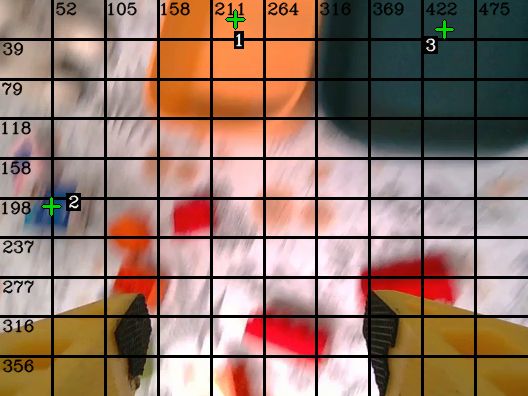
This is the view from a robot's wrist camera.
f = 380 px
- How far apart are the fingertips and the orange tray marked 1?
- 381 mm
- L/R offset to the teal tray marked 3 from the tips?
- 166 mm to the right
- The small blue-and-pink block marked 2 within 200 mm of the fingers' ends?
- No
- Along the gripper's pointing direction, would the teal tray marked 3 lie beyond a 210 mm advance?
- Yes
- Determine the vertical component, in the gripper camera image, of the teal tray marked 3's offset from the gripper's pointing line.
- 40 mm up
